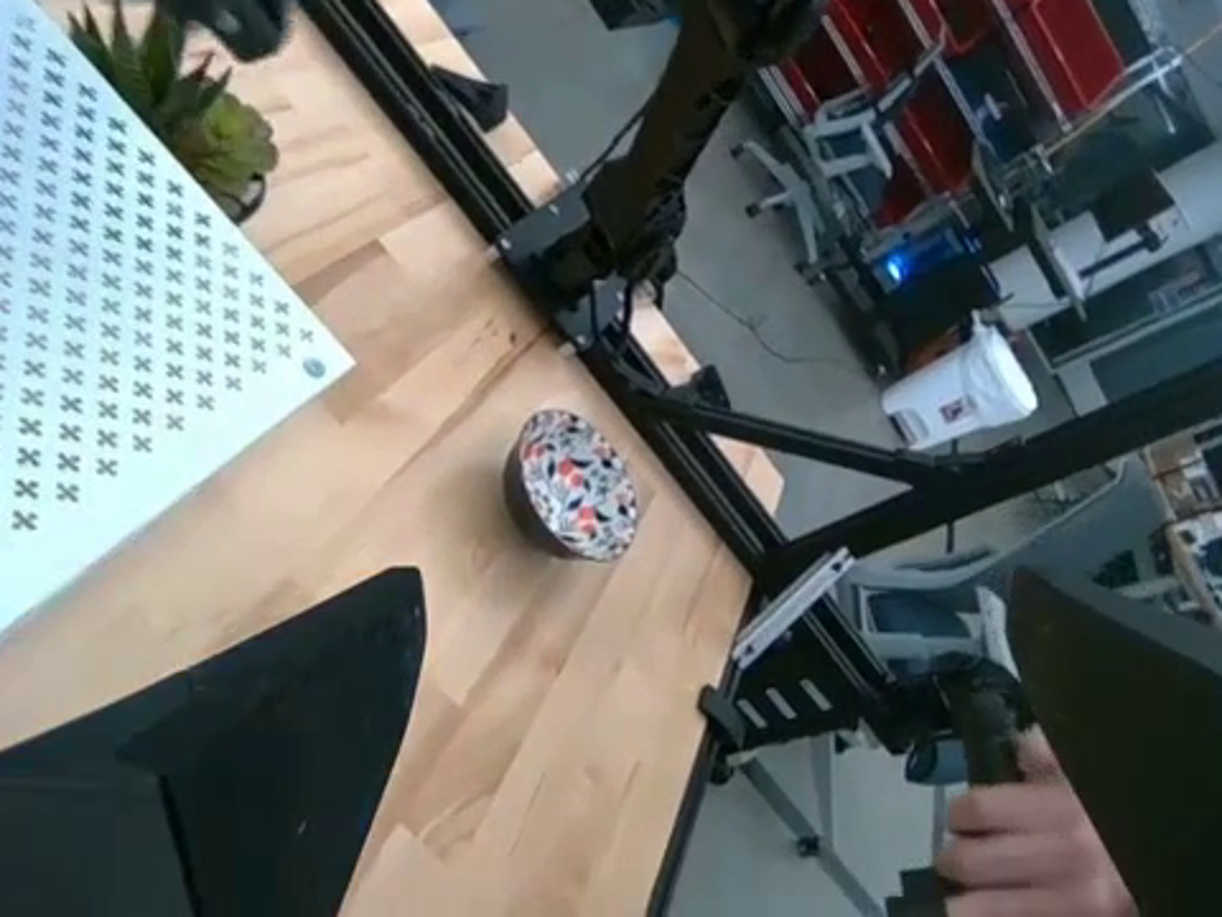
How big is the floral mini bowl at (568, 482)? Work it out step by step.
Real span ≈ 11.2 cm
Edge pixels: (571, 413), (571, 556)
Span in pixels = 556 − 413 = 143 px
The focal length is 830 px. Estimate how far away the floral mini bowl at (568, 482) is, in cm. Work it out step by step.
Depth = focal length × real span / span in pixels = 830 × 11.2 / 143 = 65.0 cm
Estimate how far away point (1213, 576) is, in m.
4.504
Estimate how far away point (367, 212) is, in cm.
64.2
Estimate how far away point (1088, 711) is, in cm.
9.1
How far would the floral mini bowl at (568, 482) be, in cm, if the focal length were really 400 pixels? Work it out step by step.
Depth = focal length × real span / span in pixels = 400 × 11.2 / 143 = 31.3 cm
